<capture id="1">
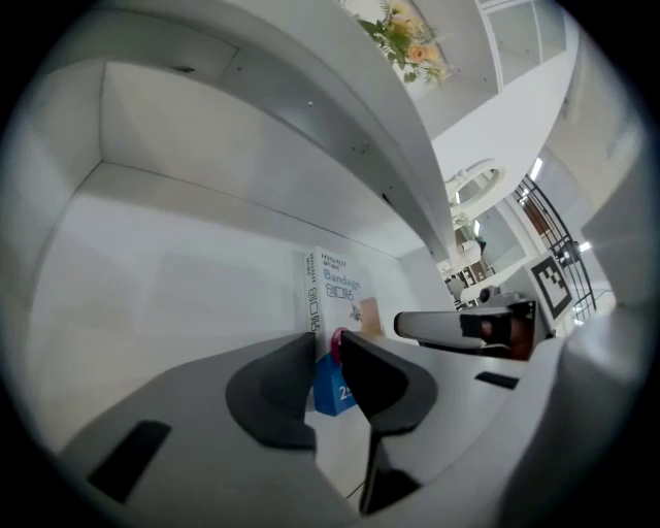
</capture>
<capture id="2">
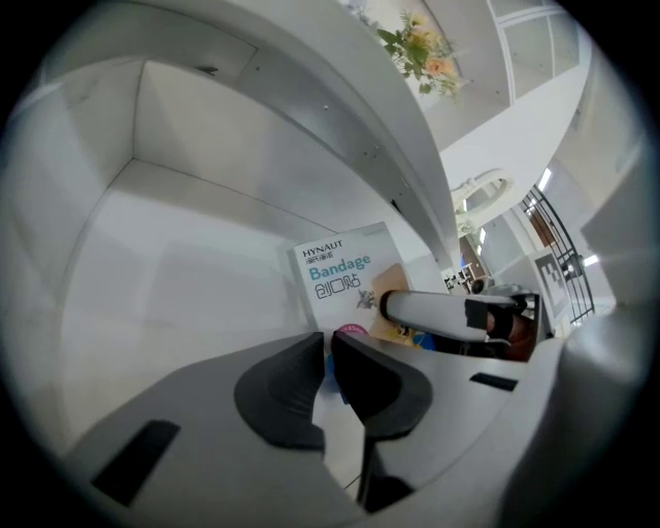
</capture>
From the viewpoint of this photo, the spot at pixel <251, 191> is 131 mm away.
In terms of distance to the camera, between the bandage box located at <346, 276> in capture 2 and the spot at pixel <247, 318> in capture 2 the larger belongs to the bandage box located at <346, 276> in capture 2.
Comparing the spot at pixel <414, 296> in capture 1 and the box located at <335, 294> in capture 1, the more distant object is the spot at pixel <414, 296> in capture 1.
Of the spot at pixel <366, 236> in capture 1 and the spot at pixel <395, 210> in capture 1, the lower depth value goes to the spot at pixel <395, 210> in capture 1.
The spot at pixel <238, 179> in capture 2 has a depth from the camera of 116 mm.
